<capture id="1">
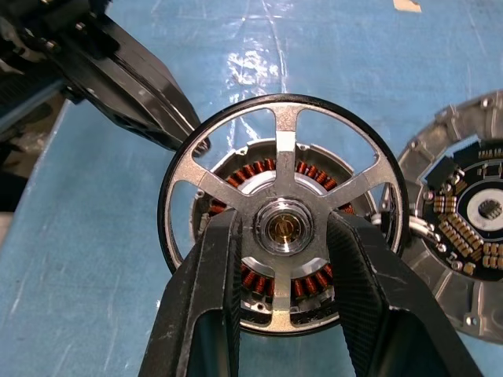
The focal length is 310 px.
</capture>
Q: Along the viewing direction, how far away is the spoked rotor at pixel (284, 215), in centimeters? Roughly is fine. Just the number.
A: 10
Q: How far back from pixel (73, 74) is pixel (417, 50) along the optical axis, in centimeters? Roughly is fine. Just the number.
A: 14
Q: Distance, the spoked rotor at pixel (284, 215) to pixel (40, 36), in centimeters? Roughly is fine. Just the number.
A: 12
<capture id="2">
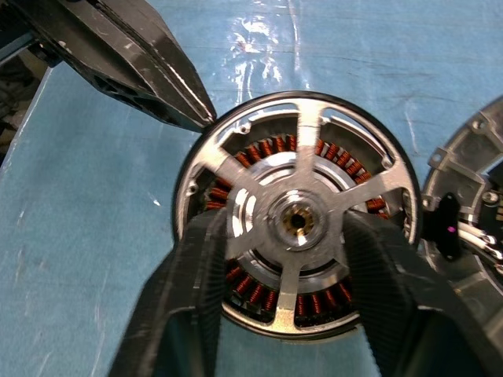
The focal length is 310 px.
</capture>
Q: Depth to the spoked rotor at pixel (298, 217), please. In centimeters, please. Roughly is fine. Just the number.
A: 10
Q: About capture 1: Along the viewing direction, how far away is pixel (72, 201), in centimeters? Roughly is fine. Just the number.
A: 19
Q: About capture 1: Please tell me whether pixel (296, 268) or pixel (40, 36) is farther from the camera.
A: pixel (40, 36)
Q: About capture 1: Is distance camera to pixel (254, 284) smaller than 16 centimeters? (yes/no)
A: Yes.
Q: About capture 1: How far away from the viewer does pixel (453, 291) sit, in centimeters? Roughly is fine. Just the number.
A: 12
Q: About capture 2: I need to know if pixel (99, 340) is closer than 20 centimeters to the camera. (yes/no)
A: Yes.
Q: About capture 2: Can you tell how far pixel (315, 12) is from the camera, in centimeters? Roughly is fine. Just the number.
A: 22
